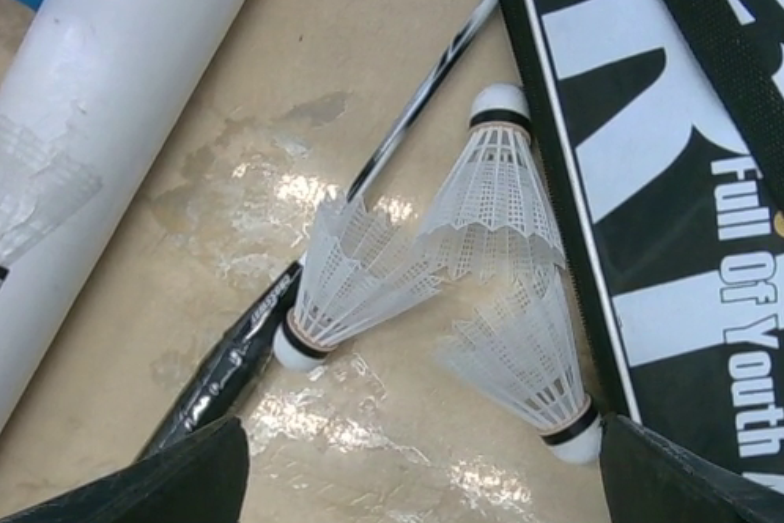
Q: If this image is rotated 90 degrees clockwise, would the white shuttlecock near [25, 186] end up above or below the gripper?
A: above
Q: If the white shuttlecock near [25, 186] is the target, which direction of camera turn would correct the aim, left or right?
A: left
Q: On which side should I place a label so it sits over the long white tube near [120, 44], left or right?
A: left
